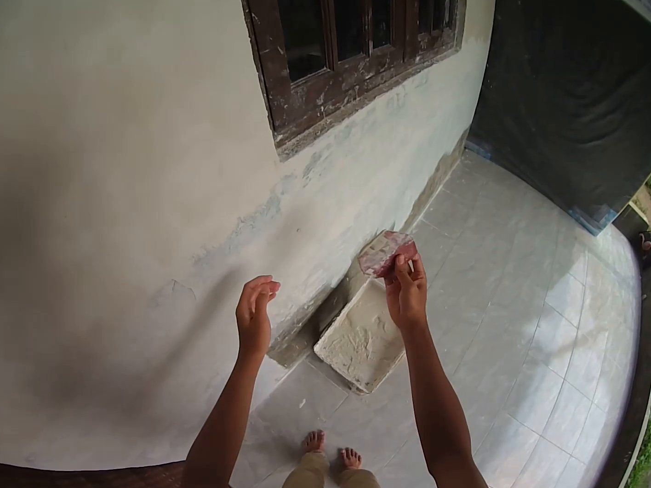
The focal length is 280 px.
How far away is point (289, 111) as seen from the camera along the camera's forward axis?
458 millimetres

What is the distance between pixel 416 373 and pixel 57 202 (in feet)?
1.895

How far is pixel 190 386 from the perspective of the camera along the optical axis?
635mm

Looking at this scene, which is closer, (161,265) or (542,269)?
(161,265)

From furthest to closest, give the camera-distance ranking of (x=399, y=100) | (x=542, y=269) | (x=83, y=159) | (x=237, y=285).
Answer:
(x=542, y=269) → (x=399, y=100) → (x=237, y=285) → (x=83, y=159)

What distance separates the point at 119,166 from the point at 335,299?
1.097m

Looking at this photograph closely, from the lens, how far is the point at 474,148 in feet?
7.493

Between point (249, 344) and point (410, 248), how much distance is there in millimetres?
309

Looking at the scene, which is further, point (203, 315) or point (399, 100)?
point (399, 100)

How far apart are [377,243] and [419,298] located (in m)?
0.126

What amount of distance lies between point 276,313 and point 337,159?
0.475m

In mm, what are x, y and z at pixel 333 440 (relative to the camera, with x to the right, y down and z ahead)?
(65, 963, 1146)

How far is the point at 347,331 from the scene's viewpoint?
1.042 metres

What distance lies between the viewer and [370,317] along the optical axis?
106.6 cm

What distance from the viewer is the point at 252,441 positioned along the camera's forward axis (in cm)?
116.0

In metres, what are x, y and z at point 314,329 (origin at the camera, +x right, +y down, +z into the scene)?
(-0.047, 0.395, 1.273)

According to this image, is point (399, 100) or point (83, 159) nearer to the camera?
point (83, 159)

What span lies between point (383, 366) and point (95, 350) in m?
0.900

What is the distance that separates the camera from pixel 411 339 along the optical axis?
44.2cm

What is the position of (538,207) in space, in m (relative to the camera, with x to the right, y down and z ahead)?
(1.977, -0.330, 2.032)

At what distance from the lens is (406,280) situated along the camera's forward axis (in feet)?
1.522

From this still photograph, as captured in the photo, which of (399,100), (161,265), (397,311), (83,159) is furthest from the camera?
(399,100)

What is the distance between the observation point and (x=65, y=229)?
0.238 m
